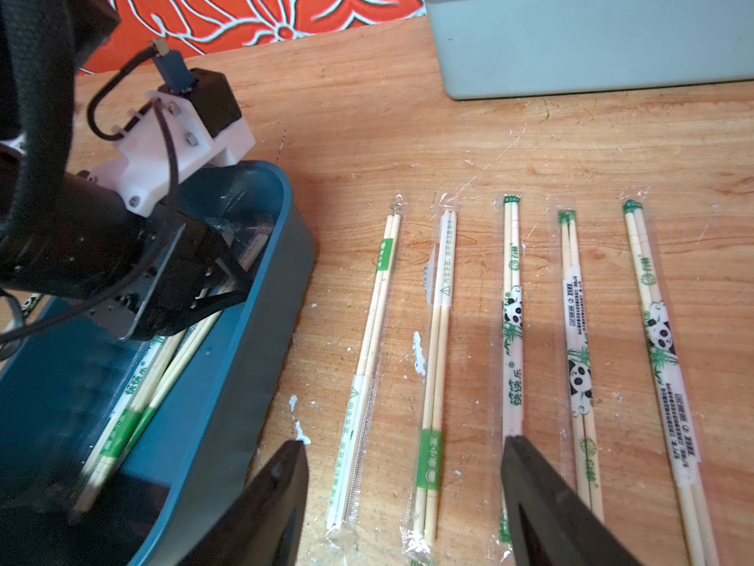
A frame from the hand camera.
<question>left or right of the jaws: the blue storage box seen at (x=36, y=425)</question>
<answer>left</answer>
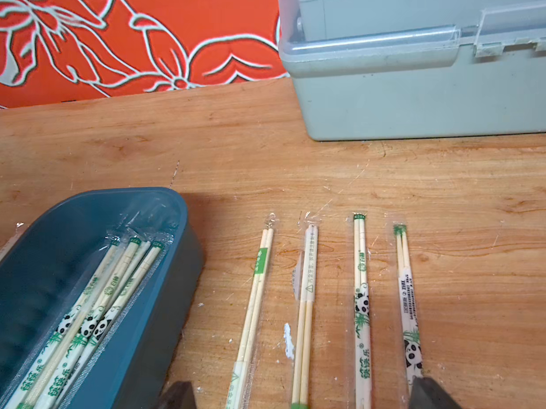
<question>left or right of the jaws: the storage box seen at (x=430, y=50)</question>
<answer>right</answer>
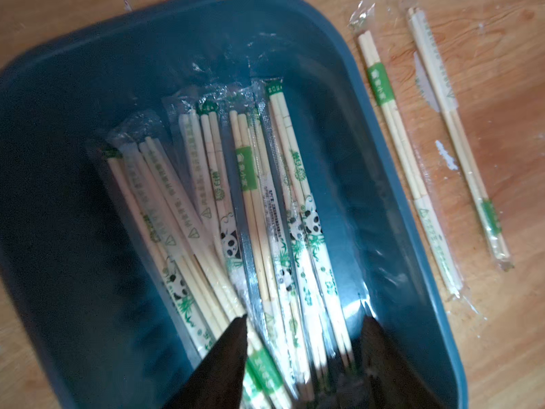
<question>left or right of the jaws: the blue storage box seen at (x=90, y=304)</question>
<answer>left</answer>
